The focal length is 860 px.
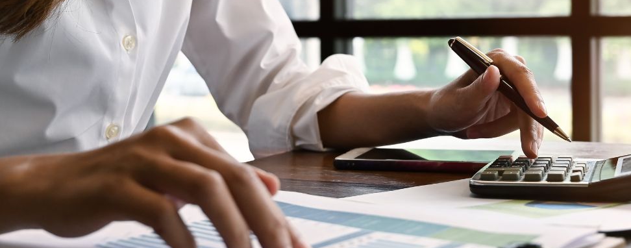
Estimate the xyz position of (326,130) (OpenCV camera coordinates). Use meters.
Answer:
(0.01, 0.01, 1.12)

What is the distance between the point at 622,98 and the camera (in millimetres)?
2539

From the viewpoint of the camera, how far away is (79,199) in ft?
1.63

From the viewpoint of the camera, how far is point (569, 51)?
2542 mm

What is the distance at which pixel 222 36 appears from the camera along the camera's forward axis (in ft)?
4.30

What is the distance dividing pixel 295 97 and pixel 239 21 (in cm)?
20

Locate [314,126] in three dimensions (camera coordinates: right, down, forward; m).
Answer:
(0.00, 0.00, 1.11)

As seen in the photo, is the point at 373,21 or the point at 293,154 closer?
the point at 293,154

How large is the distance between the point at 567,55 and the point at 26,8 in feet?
6.67

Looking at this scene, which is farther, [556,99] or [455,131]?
[556,99]

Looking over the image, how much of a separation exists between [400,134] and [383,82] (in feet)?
6.21

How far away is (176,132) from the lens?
51 cm

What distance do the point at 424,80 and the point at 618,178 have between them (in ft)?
7.20

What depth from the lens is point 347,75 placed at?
121 centimetres

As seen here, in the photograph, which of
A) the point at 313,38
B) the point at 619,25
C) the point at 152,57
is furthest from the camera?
the point at 313,38

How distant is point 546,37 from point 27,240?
7.27 ft

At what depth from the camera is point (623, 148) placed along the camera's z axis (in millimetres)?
1017

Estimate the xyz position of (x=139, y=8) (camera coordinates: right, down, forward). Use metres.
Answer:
(-0.22, -0.15, 1.10)

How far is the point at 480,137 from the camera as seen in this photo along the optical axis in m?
1.02

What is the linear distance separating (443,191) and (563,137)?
0.20 metres

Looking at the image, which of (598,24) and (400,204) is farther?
(598,24)

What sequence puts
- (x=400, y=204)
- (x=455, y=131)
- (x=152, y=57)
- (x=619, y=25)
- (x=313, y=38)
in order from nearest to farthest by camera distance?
(x=400, y=204) < (x=455, y=131) < (x=152, y=57) < (x=619, y=25) < (x=313, y=38)

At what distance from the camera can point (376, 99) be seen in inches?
43.3
